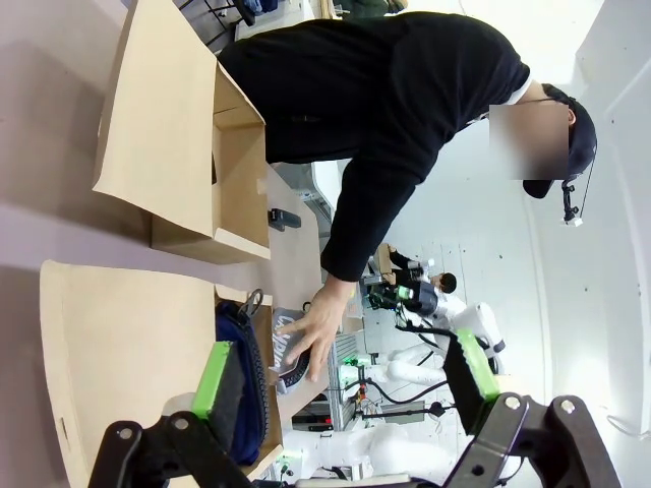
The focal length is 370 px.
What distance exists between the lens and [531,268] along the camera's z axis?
343.9cm

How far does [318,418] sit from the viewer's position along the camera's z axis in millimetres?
2242

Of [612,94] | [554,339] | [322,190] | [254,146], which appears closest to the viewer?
[254,146]

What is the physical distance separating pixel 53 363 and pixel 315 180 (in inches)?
49.64

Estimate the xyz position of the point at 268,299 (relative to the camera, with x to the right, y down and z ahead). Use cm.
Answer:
(-8.5, 7.4, 54.2)

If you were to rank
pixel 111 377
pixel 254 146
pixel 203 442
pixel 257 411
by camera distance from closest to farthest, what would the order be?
1. pixel 203 442
2. pixel 111 377
3. pixel 257 411
4. pixel 254 146

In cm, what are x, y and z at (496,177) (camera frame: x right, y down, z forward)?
(184.7, -77.7, 364.0)

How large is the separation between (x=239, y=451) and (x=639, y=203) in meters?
2.92

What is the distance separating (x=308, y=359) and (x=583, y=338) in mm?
3100

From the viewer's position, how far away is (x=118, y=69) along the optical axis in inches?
9.18

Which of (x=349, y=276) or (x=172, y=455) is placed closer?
(x=172, y=455)

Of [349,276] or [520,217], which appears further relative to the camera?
[520,217]

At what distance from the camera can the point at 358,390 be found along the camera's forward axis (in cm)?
238.7

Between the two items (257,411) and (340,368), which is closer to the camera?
(257,411)

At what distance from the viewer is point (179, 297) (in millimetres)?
324

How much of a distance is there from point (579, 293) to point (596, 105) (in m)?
1.65

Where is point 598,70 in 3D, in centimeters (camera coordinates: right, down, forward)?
(226.6, -148.5, 219.4)

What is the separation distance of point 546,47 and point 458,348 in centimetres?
368.0

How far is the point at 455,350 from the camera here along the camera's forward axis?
0.14m

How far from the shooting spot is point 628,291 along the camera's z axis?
2.12 meters

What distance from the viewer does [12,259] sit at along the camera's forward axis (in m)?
0.22

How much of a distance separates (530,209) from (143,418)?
4134 mm

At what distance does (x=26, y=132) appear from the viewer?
233 mm
